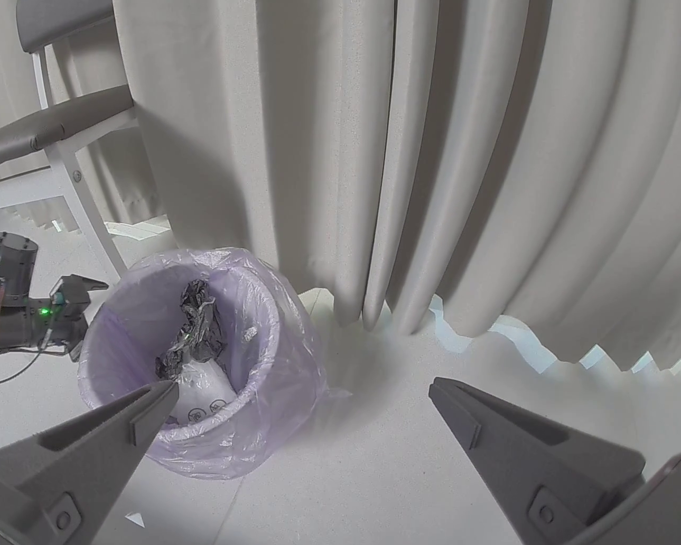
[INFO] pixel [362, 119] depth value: 25.7 cm
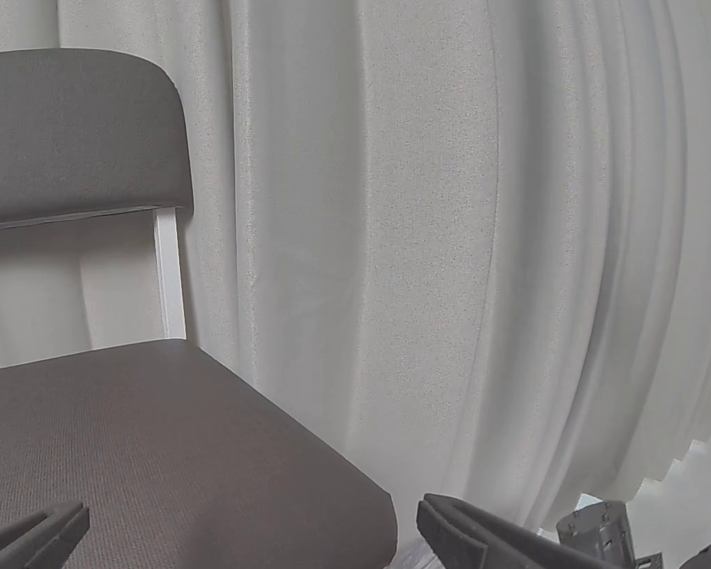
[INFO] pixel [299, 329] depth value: 35.3 cm
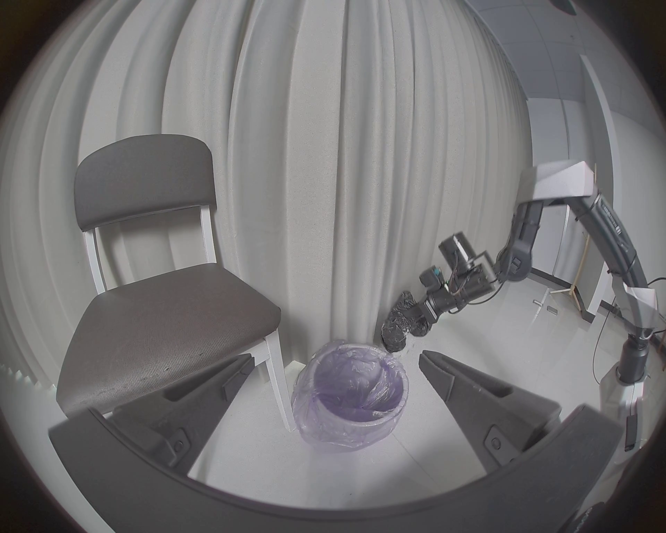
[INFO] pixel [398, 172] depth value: 48.9 cm
